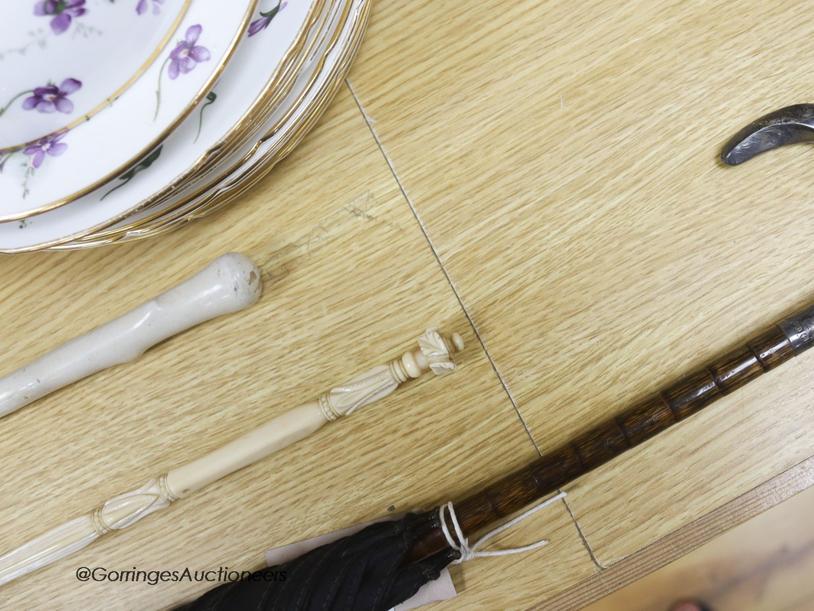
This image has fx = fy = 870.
Query: what length is the segmented cane shaft
[1] 7 inches
[2] 12 inches
Result: [1] 7 inches
Query: What's the z-distance of the white string tie from the camera?
[1] 10 inches
[2] 14 inches
Result: [2] 14 inches
